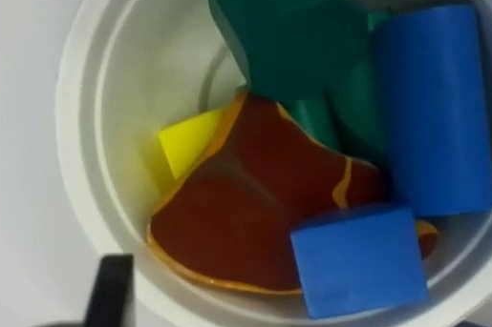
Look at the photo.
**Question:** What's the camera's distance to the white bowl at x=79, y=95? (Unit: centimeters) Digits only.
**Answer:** 22

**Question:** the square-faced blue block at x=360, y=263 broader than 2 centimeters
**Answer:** yes

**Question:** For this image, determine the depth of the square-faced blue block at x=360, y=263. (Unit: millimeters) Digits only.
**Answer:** 223

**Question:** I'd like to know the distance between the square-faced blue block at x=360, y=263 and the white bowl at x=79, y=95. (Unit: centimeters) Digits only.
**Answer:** 10

